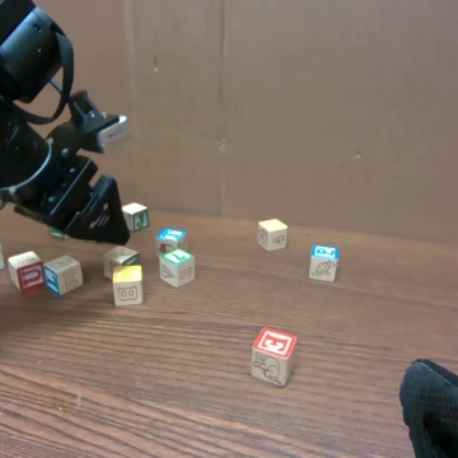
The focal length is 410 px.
(1) What lateral offset separates the pale wooden cube seen at <275, 344> from the gripper's fingertips, in inches?
Solution: Right by 2.2 inches.
(2) depth of the pale wooden cube seen at <275, 344>
Give it in inches.
Solution: 13.2 inches.
